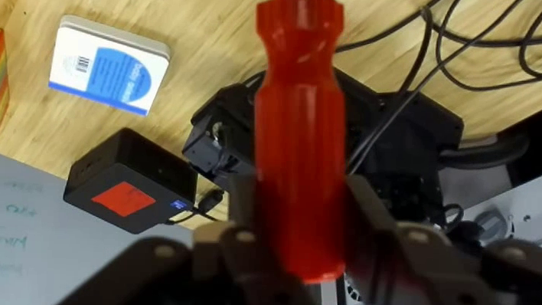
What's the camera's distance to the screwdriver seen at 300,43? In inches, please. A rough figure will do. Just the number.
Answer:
6
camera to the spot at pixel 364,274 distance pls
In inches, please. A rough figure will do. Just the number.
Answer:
6
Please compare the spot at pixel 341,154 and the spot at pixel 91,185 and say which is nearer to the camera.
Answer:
spot at pixel 341,154
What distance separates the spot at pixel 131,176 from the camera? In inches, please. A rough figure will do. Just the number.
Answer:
24
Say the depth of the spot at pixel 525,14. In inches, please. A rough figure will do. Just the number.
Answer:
19
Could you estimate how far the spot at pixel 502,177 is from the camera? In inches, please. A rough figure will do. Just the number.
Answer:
31
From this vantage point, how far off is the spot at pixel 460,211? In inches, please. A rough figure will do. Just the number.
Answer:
24
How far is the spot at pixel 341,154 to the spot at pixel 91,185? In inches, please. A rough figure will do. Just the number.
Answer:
20
